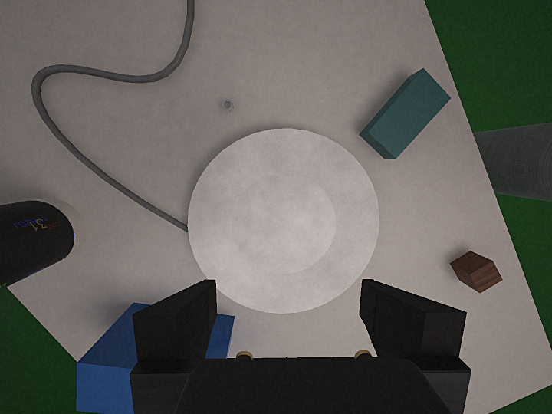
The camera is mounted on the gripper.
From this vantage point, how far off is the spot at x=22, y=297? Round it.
Looks like 10 inches.
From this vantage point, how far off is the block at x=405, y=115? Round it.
Looks like 8 inches.
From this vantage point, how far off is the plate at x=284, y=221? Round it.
Looks like 9 inches.
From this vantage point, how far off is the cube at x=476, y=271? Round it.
Looks like 9 inches.
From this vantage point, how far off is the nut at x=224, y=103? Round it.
Looks like 8 inches.
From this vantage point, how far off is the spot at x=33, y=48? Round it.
Looks like 8 inches.
